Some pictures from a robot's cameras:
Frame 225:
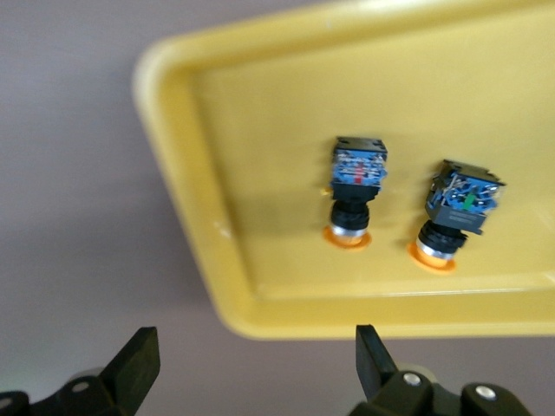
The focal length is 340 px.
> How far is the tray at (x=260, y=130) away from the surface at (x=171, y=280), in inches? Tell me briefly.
About 7.4 inches apart.
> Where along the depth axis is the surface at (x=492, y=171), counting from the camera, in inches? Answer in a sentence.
It's roughly 9.6 inches from the lens.
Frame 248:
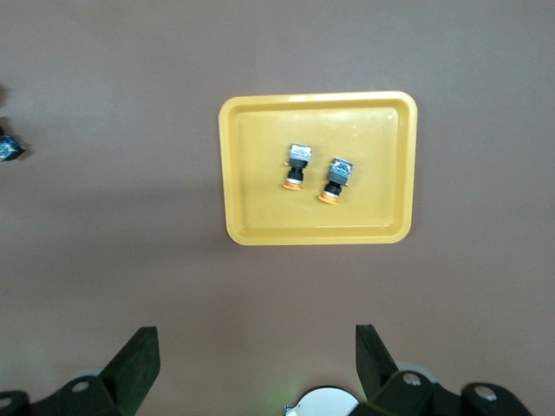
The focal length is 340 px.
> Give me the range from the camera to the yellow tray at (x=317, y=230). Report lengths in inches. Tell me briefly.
Approximately 25.0 inches.
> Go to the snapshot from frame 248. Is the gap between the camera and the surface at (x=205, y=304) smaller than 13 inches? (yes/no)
No
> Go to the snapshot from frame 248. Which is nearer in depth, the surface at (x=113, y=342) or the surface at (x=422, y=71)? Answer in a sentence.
It's the surface at (x=422, y=71).
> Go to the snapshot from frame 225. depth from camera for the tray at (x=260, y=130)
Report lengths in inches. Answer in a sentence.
It's about 10.0 inches away.
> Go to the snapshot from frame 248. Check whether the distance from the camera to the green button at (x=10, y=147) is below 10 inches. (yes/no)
No
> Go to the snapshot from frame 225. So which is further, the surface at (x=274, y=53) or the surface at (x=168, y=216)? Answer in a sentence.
I'd go with the surface at (x=168, y=216).
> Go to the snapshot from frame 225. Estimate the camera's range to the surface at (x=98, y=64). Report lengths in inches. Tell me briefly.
Around 9.5 inches.
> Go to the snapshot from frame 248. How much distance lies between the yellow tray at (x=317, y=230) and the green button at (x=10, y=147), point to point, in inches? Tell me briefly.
Best guess: 23.0 inches.
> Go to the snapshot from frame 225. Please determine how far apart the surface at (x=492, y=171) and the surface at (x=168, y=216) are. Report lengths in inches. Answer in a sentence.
It comes to 10.4 inches.
